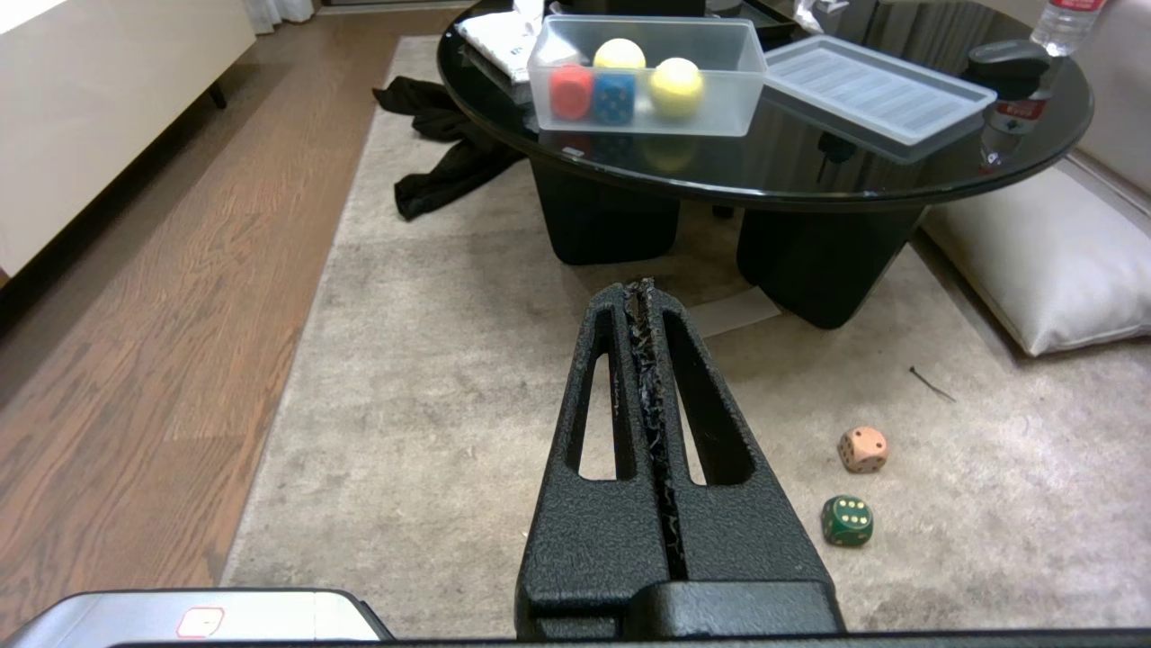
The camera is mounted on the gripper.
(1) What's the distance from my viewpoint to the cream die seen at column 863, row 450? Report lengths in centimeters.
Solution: Its depth is about 79.3 cm.
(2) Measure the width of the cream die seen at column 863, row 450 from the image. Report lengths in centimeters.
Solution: Approximately 6.3 cm.
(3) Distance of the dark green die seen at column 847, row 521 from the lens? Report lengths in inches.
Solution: Close to 28.1 in.
